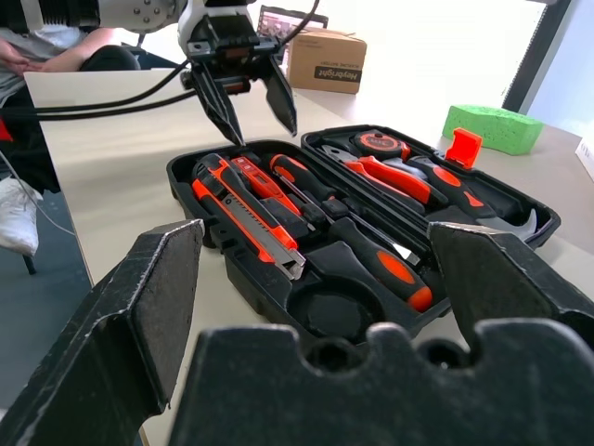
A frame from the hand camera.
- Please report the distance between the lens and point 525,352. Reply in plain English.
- In camera coordinates, point 525,352 has a depth of 0.047 meters.
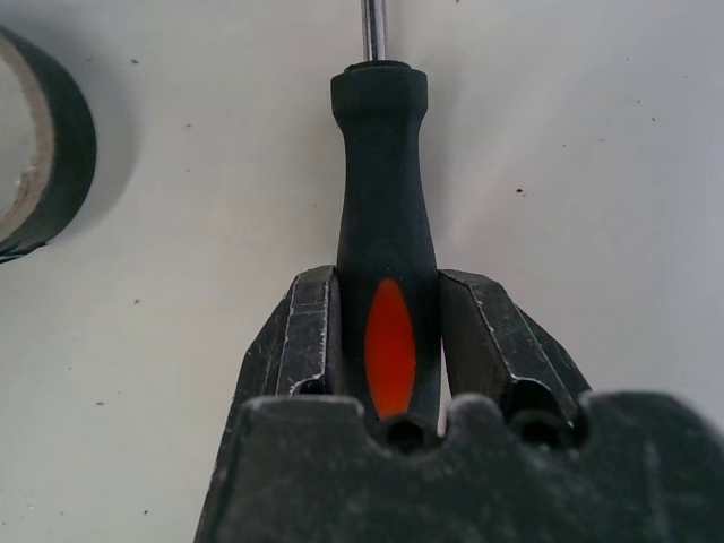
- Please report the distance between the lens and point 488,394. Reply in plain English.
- In camera coordinates, point 488,394 has a depth of 0.070 meters.
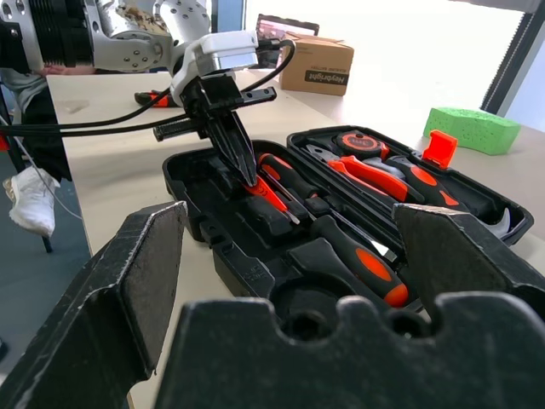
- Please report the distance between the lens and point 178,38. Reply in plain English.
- In camera coordinates, point 178,38 has a depth of 0.302 meters.
